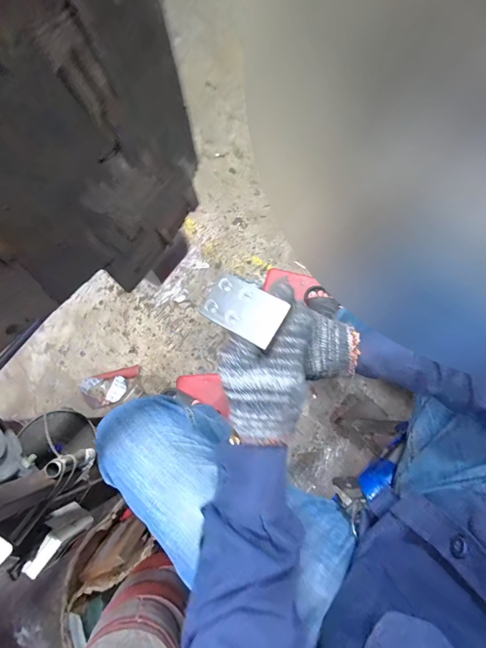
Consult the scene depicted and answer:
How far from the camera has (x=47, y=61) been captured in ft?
0.471

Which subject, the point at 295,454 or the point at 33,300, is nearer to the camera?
the point at 33,300

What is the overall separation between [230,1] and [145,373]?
1835 mm

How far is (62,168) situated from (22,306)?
3.59 inches

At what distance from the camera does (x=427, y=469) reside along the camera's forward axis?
0.419 metres

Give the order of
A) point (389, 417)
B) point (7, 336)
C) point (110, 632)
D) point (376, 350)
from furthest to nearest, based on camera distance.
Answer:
point (389, 417) → point (110, 632) → point (376, 350) → point (7, 336)

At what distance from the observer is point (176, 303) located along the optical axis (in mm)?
1263

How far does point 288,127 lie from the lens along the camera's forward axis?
4.365 feet

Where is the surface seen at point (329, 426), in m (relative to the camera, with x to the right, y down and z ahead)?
(0.302, 0.357, 1.115)

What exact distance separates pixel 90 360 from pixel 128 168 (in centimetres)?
115.7

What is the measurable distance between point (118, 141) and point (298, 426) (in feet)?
3.491

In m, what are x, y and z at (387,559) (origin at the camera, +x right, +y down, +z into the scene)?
(0.139, 0.226, 0.306)

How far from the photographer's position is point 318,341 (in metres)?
0.380

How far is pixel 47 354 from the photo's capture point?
4.065ft

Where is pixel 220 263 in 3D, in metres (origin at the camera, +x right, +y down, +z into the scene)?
(-0.092, -0.247, 1.298)

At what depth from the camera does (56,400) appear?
1.167m

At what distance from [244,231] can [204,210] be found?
0.673 ft

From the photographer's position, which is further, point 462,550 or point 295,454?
point 295,454

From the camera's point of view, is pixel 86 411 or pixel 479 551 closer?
pixel 479 551

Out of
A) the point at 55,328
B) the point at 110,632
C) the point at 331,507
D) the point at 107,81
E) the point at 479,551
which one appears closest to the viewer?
the point at 107,81

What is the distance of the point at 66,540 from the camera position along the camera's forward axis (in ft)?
1.517

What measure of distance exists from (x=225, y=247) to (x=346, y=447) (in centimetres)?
88.2

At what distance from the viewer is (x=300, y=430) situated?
3.661 ft
